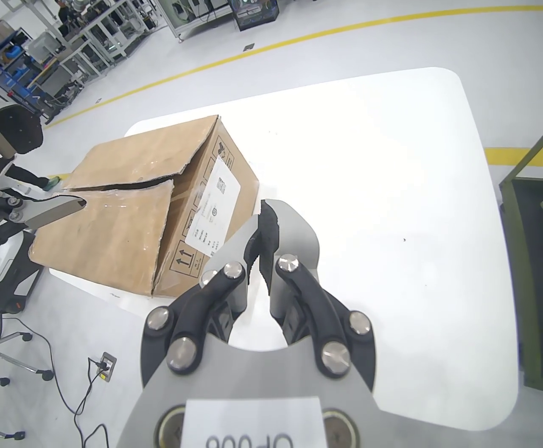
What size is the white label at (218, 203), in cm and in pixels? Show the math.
True size ≈ 12.6 cm
Opposite edges: (200, 251), (231, 172)
Size in the image = sqrt((231 - 200)^2 + (251 - 172)^2) = 85 px
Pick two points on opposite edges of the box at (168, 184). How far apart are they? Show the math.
True size ≈ 25.4 cm
Opposite edges: (92, 280), (220, 120)
Size in the image = sqrt((220 - 92)^2 + (280 - 120)^2) = 205 px
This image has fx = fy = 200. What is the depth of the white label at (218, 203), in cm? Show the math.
Distance = focal length * true size / size in the image = 200 * 12.6 / 85 = 29.6 cm
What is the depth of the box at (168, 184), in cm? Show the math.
Distance = focal length * true size / size in the image = 200 * 25.4 / 205 = 24.8 cm
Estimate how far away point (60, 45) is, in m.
3.45
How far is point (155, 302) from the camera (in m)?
0.37
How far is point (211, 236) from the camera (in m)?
0.29
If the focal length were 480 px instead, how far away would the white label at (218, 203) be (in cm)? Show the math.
Distance = focal length * true size / size in the image = 480 * 12.6 / 85 = 71.2 cm
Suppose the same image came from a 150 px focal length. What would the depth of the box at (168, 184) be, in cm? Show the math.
Distance = focal length * true size / size in the image = 150 * 25.4 / 205 = 18.6 cm
